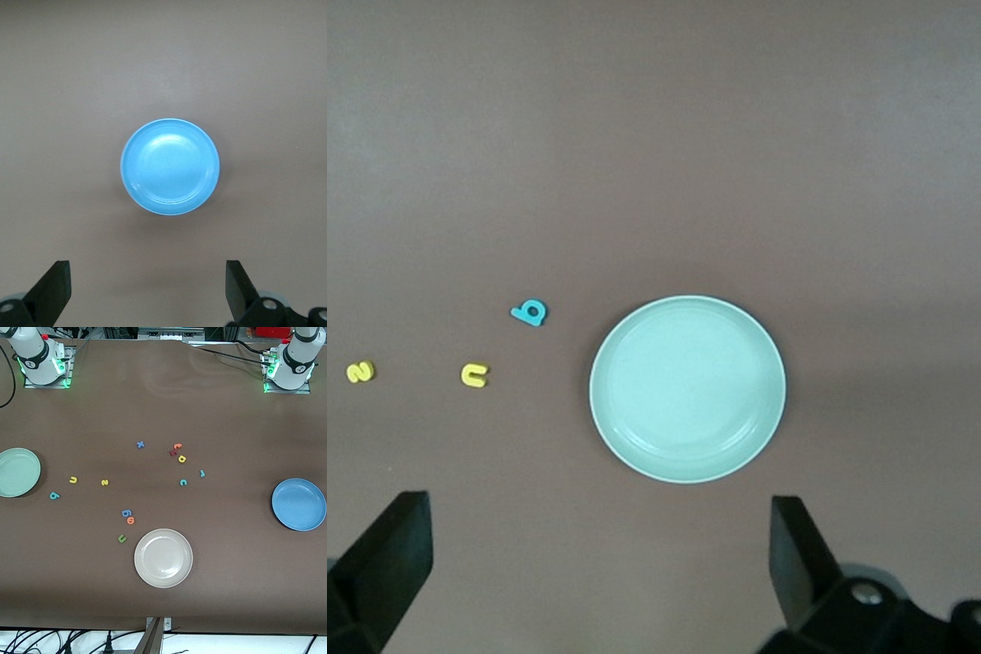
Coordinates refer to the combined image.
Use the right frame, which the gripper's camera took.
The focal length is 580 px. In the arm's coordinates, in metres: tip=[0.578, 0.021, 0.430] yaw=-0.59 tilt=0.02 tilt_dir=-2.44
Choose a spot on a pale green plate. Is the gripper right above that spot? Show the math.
Pale green plate: pixel (687, 389)
Spot straight below the gripper: (632, 297)
Gap right in the picture ≈ 0.057 m
Gap up in the picture ≈ -0.098 m
Picture right, in the arm's axes = (cos(yaw), sin(yaw)) = (cos(-0.59), sin(-0.59)) = (0.831, -0.556)
Picture up, in the arm's axes = (-sin(yaw), cos(yaw)) = (0.556, 0.831)
Move = gap right × picture right + gap up × picture up = 0.057 × (0.831, -0.556) + (-0.098) × (0.556, 0.831) = (-0.007, -0.113) m
Target = tip + move = (0.578, 0.021) + (-0.007, -0.113) = (0.571, -0.092) m
Length of the move = √((-0.007)² + (-0.113)²) = 0.113 m
Lined up (within 0.02 m)? 0.113 ≥ 0.02, so no
